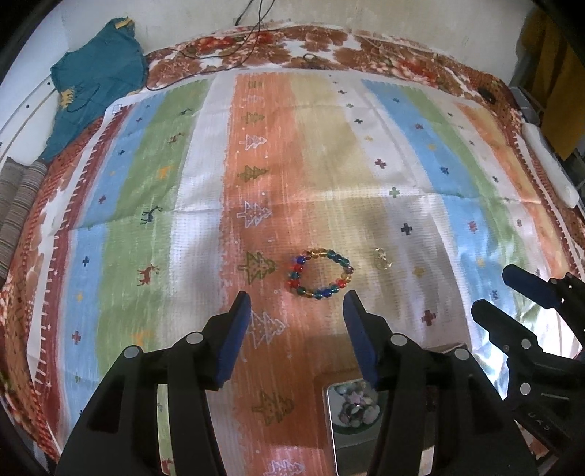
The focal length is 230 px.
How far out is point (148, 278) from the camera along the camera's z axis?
0.222m

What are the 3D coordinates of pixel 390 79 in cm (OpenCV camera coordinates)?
(27.5, -47.2, 48.6)

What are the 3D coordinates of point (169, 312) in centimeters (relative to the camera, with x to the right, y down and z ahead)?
(-13.8, 7.7, 20.7)

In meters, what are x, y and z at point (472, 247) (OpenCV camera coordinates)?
(0.268, 0.009, 0.264)

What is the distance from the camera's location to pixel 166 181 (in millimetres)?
281

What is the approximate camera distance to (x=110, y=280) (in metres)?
0.215

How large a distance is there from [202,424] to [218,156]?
33.0cm

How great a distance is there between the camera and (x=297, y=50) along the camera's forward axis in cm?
49.7

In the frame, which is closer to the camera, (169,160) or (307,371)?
(307,371)

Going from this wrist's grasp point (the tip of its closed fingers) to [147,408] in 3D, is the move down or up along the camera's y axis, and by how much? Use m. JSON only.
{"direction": "down", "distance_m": 0.021}

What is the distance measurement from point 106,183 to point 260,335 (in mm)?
368

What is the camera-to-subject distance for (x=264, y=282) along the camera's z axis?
233mm

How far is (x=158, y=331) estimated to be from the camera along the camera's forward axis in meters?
0.196

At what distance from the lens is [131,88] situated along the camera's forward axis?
408 millimetres

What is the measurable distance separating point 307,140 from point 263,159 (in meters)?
0.080

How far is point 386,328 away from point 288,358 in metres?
0.143

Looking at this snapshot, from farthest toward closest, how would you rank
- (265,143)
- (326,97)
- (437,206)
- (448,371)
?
(326,97) → (265,143) → (437,206) → (448,371)

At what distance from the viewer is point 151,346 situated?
7.35 inches

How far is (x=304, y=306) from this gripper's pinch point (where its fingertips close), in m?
0.101

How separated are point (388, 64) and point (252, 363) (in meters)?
0.826

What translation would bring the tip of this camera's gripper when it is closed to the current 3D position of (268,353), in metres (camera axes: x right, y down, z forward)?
(-0.026, 0.073, 0.067)

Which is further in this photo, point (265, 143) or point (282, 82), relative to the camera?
point (282, 82)

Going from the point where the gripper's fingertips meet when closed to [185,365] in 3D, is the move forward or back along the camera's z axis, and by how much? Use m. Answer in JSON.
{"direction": "back", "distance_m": 0.069}

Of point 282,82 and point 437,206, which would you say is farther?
point 282,82

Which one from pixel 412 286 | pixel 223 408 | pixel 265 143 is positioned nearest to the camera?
pixel 223 408

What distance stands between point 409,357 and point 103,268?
34.1 centimetres

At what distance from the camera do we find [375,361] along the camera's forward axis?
0.224 ft
